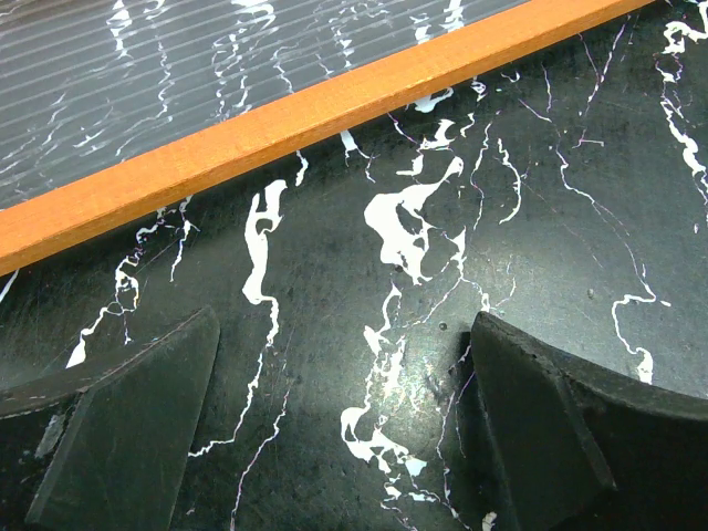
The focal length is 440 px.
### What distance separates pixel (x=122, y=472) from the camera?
8.8 centimeters

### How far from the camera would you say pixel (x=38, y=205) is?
14.5 centimeters

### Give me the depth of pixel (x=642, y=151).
18.2 centimeters

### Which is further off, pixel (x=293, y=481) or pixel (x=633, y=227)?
pixel (x=633, y=227)

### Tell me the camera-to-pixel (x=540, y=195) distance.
17.4 centimeters

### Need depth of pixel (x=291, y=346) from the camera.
15.2 centimeters

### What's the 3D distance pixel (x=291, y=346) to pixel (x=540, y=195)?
11.5 centimeters

